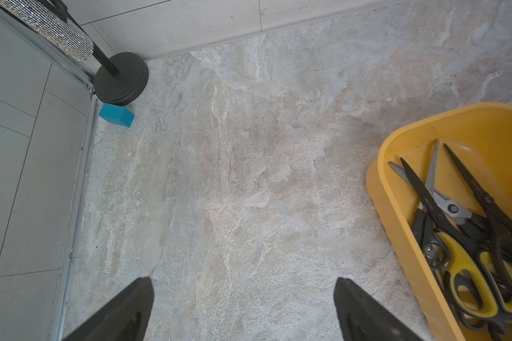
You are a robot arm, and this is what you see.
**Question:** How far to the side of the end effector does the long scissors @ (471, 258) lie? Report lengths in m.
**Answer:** Close to 0.246 metres right.

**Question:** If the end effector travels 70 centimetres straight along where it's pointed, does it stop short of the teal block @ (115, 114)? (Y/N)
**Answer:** N

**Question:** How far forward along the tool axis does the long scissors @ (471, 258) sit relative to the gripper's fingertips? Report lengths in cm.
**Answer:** The long scissors @ (471, 258): 8.9 centimetres.

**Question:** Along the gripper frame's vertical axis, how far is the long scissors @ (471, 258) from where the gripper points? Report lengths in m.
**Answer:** It's 0.087 metres down in the gripper's frame.

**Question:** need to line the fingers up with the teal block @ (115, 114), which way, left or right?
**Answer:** It's left for the teal block @ (115, 114).

